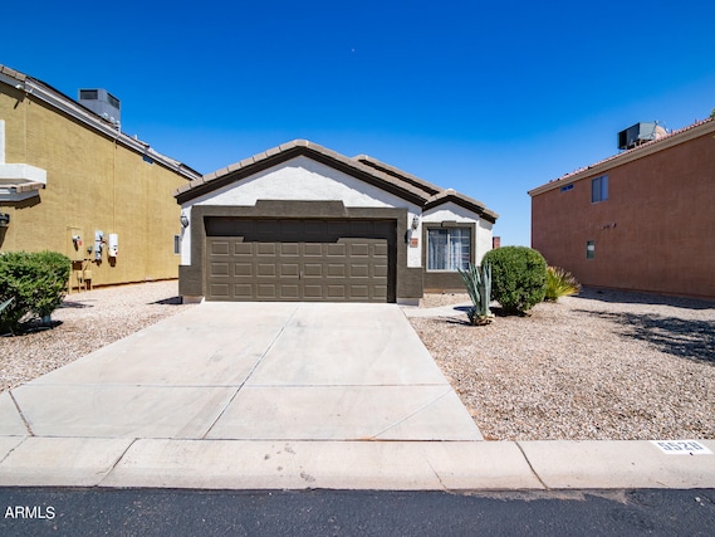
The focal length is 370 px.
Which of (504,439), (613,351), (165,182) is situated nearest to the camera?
(504,439)

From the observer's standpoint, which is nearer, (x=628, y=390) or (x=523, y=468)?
(x=523, y=468)

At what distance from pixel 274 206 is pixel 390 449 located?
8933 mm

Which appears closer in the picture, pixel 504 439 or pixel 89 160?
pixel 504 439

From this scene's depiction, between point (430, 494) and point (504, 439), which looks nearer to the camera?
point (430, 494)

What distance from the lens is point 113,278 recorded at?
16868 mm

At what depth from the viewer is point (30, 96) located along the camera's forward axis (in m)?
13.4

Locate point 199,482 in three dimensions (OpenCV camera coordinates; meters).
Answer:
(-1.26, 1.70, 3.00)

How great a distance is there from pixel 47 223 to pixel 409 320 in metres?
13.7

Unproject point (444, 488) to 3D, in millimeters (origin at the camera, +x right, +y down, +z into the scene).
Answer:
(681, 1720, 2902)

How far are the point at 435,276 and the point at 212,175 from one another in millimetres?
8936

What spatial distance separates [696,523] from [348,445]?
8.49 feet

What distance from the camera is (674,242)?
579 inches

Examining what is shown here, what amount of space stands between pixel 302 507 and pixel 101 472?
1.75 metres

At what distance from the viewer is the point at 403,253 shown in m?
11.1

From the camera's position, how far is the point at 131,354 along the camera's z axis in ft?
20.2

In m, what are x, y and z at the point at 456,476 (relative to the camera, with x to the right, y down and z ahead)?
(0.81, 1.69, 3.03)

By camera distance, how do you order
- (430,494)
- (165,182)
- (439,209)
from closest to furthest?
(430,494) < (439,209) < (165,182)

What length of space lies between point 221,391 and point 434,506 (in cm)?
299

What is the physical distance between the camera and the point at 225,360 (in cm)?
588

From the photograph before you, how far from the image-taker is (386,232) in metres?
11.4

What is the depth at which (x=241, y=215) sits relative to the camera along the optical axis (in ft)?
36.6

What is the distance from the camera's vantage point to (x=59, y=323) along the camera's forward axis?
8306 mm
